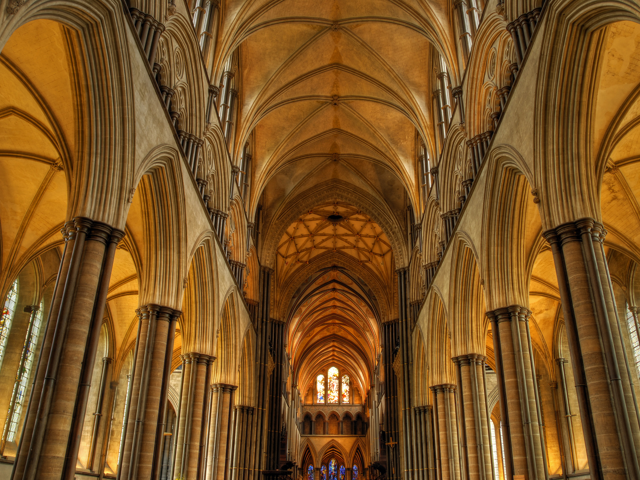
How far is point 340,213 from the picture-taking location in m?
28.6

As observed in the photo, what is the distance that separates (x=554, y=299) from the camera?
18957 mm

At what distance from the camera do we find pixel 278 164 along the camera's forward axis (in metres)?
22.6

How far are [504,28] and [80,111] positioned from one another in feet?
27.3

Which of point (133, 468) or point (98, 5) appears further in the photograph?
point (133, 468)

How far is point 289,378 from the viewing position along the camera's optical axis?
41.5 metres

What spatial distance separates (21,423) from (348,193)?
1592 centimetres

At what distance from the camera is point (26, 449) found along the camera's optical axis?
6.89 metres

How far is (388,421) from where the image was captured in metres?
26.0

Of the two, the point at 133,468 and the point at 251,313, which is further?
the point at 251,313

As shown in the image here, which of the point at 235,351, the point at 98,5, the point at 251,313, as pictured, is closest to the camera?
the point at 98,5

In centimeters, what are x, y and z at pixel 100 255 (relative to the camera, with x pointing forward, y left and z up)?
(825, 322, -23)

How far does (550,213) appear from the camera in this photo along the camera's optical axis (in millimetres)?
8513

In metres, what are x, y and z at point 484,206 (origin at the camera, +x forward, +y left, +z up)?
(12.11, -3.61, 0.72)

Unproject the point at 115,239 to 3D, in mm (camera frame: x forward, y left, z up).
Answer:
(8591, 3119, 10)

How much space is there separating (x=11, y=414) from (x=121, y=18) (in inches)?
487

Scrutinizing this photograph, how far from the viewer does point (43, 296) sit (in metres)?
17.6

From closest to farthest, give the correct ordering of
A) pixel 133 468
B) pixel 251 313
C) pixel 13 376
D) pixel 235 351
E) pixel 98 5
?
pixel 98 5
pixel 133 468
pixel 13 376
pixel 235 351
pixel 251 313

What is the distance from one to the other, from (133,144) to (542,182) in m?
6.64

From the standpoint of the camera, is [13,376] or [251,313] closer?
[13,376]

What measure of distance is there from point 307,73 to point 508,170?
10.7 metres

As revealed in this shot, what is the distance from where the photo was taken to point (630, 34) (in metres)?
8.92

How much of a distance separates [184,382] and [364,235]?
1720 cm
